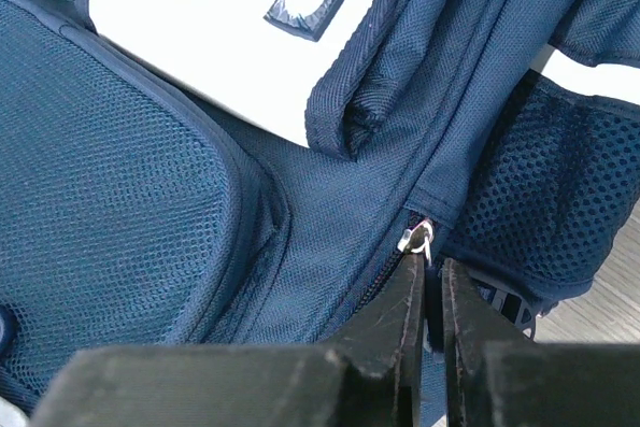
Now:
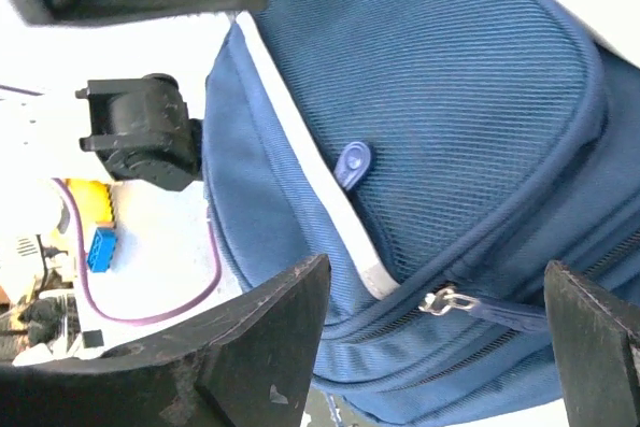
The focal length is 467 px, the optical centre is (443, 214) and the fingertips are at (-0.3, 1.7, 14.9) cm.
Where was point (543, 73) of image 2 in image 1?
[180, 188]
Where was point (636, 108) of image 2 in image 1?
[309, 186]
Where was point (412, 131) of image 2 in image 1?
[52, 281]
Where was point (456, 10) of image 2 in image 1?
[79, 128]
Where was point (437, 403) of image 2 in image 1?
out of view
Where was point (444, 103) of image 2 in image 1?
[83, 243]
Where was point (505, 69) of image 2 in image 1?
[139, 191]
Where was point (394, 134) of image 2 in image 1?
[31, 290]
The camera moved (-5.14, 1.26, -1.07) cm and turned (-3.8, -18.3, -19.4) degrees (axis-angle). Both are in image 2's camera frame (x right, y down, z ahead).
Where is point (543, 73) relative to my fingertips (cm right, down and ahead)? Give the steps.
Same point in image 1: (180, 188)
Lens distortion: small
Without the rotation = (180, 188) rotated by (3.8, 18.3, 19.4) degrees = (373, 107)
Disparity in x = 373 - 543 = -170 px
Pixels from centre = 373 - 443 = -70 px
Depth = (focal length * move right - pixels from centre * move ahead) / disparity = (467 * (-5.14) - (-70) * (-1.07)) / (-170) = (-2400.38 - 74.9) / (-170) = -2475.28 / (-170) = 14.6 cm
Right of the camera = (x - centre x) * depth / focal length = (543 - 443) * 14.6 / 467 = 3.1 cm
Down from the camera = (y - centre y) * depth / focal length = (73 - 214) * 14.6 / 467 = -4.4 cm
From the fingertips = (right, down, depth) - fingertips = (3.1, -4.4, 14.6) - (-0.3, 1.7, 14.9) = (3.4, -6.1, -0.3) cm
If I closed now, would that point be between the fingertips? no
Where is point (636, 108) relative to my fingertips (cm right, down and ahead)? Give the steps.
Same point in image 1: (309, 186)
Lens distortion: small
Without the rotation = (309, 186) rotated by (3.8, 18.3, 19.4) degrees = (480, 139)
Disparity in x = 480 - 636 = -156 px
Pixels from centre = 480 - 443 = 37 px
Depth = (focal length * move right - pixels from centre * move ahead) / disparity = (467 * (-5.14) - 37 * (-1.07)) / (-156) = (-2400.38 - (-39.59)) / (-156) = -2360.79 / (-156) = 15.1 cm
Right of the camera = (x - centre x) * depth / focal length = (636 - 443) * 15.1 / 467 = 6.2 cm
Down from the camera = (y - centre y) * depth / focal length = (108 - 214) * 15.1 / 467 = -3.4 cm
From the fingertips = (right, down, depth) - fingertips = (6.2, -3.4, 15.1) - (-0.3, 1.7, 14.9) = (6.5, -5.1, 0.2) cm
If I closed now, would that point be between the fingertips? no
